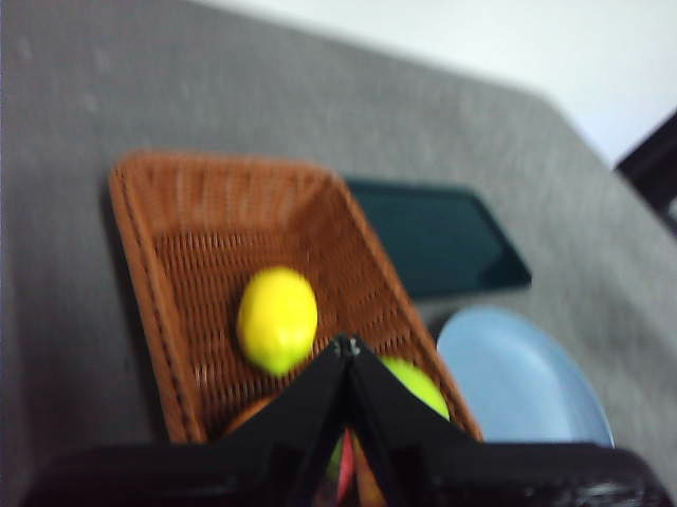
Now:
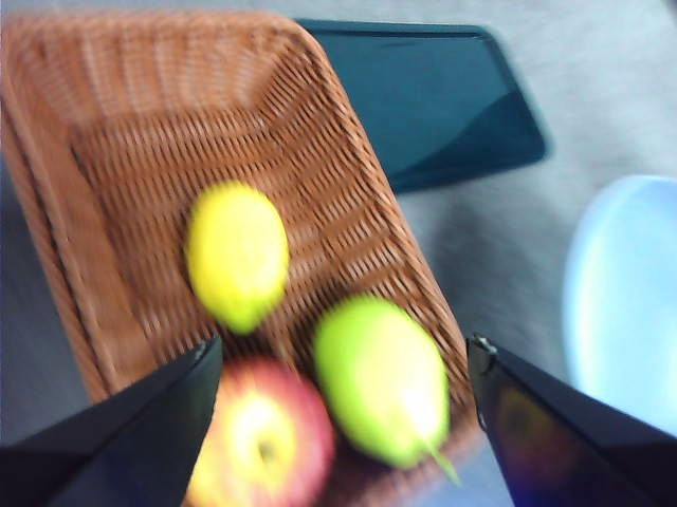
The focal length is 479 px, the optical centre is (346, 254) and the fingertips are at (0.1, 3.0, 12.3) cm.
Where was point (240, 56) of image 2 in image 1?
[285, 192]
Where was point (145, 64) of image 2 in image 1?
[217, 191]
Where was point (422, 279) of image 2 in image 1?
[430, 353]
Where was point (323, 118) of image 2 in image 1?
[347, 235]
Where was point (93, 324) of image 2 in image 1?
[174, 354]
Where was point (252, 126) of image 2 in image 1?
[290, 240]
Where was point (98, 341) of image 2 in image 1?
[177, 367]
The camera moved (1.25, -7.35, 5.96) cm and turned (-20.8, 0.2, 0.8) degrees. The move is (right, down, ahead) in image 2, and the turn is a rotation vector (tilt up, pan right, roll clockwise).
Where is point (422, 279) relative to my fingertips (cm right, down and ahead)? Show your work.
Match in image 1: (430, 353)
Lens distortion: small
Corrected for the turn = (430, 353) rotated by (20.8, -0.2, -0.8) degrees = (428, 176)
Shift in y = 176 − 279 = -103 px
Pixels from centre = 176 − 254 = -78 px
Depth = (focal length × move down − pixels from centre × move ahead) / shift = (479 × (-7.35) − (-78) × 5.96) / (-103) = (-3520.65 − (-464.88)) / (-103) = -3055.77 / (-103) = 29.7 cm
Right of the camera = (x − centre x) × depth / focal length = (422 − 346) × 29.7 / 479 = 4.7 cm
Down from the camera = (y − centre y) × depth / focal length = (279 − 254) × 29.7 / 479 = 1.6 cm
Offset = (right, down, depth) − fingertips = (4.7, 1.6, 29.7) − (0.1, 3.0, 12.3) = (4.6, -1.4, 17.4) cm
Between the fingers? no
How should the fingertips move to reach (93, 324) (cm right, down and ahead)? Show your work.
Match in image 1: (174, 354)
Lens distortion: small
Corrected for the turn = (174, 354) rotated by (20.8, -0.2, -0.8) degrees = (174, 180)
Shift in y = 180 − 324 = -144 px
Pixels from centre = 180 − 254 = -74 px
Depth = (focal length × move down − pixels from centre × move ahead) / shift = (479 × (-7.35) − (-74) × 5.96) / (-144) = (-3520.65 − (-441.04)) / (-144) = -3079.61 / (-144) = 21.4 cm
Right of the camera = (x − centre x) × depth / focal length = (93 − 346) × 21.4 / 479 = -11.3 cm
Down from the camera = (y − centre y) × depth / focal length = (324 − 254) × 21.4 / 479 = 3.1 cm
Offset = (right, down, depth) − fingertips = (-11.3, 3.1, 21.4) − (0.1, 3.0, 12.3) = (-11.4, 0.1, 9.1) cm
Between the fingers? no
